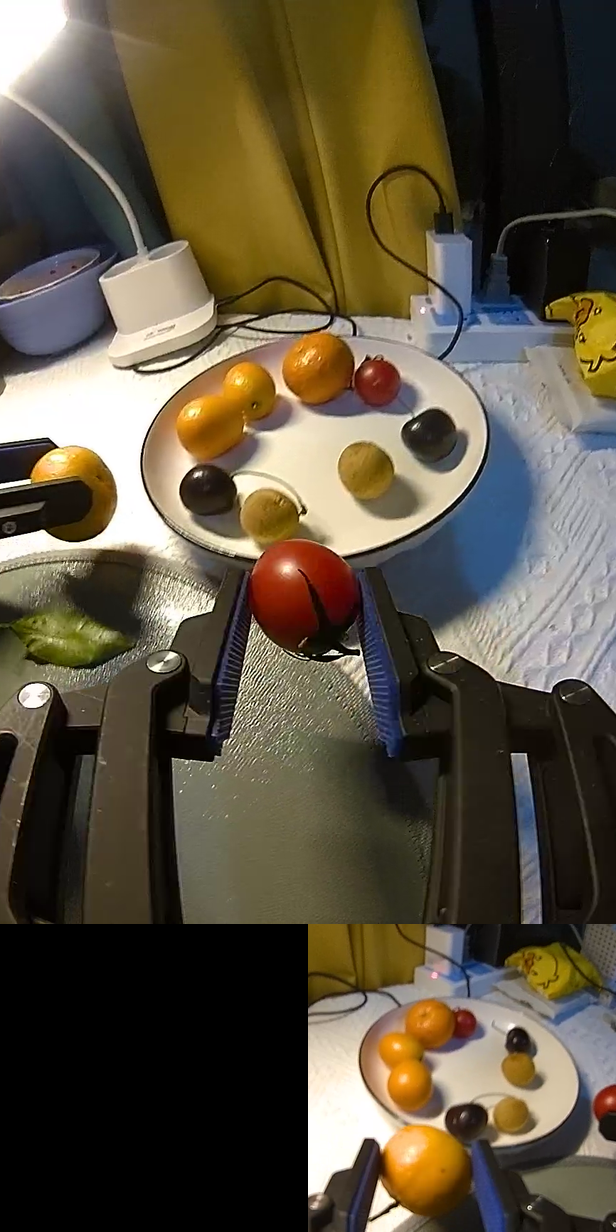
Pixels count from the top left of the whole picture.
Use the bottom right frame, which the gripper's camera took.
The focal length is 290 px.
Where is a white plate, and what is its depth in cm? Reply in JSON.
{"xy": [559, 1064], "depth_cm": 23.6}
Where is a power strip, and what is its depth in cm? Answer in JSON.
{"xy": [455, 974], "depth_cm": 34.2}
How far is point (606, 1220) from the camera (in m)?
0.066
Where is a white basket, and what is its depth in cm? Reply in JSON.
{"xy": [615, 953], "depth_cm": 35.6}
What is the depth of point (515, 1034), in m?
0.254
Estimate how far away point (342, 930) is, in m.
0.285
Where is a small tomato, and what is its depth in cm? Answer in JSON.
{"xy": [464, 1022], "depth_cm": 26.8}
